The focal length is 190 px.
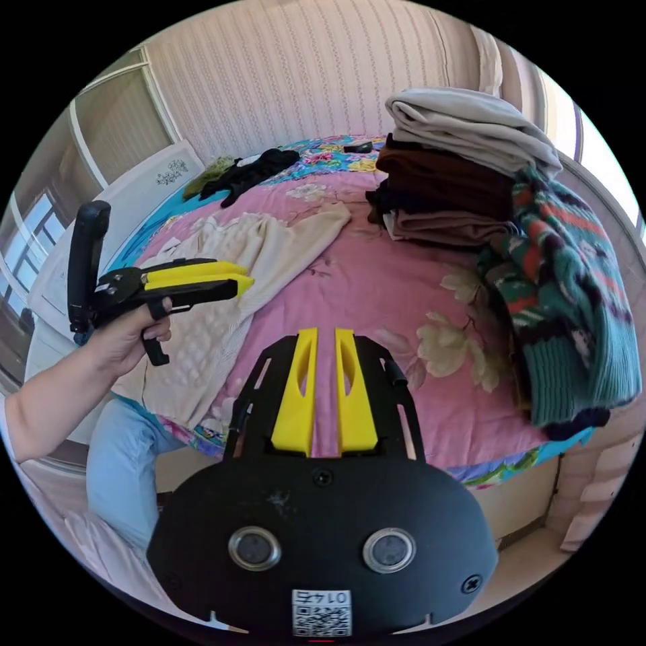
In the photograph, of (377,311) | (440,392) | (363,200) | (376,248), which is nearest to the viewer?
(440,392)

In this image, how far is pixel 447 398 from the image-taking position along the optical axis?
20.4 centimetres

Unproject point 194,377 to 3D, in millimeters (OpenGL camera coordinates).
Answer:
(-206, -77, -261)

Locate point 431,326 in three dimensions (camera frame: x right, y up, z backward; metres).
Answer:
(0.161, 0.004, -0.250)

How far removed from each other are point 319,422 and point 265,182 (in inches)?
35.67

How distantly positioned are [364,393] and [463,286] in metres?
0.312

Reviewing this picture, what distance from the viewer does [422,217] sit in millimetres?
277

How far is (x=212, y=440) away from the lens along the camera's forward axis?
0.833 ft

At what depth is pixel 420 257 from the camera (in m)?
0.312

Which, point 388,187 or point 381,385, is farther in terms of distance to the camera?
point 388,187

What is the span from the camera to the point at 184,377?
10.46 inches

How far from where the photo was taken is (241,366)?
0.267m

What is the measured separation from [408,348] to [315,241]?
266 mm

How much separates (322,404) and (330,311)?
0.136 m

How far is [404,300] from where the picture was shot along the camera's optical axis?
10.87 inches

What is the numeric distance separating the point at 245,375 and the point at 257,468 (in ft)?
0.770

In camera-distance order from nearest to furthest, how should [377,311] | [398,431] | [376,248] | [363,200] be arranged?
[398,431], [377,311], [376,248], [363,200]

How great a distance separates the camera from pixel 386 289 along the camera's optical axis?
0.291 meters

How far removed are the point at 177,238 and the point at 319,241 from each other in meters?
0.627

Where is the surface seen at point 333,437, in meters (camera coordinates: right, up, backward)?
(0.015, -0.132, -0.209)

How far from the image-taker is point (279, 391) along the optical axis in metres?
0.076

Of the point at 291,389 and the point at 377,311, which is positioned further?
the point at 377,311

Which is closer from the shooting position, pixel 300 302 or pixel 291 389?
pixel 291 389
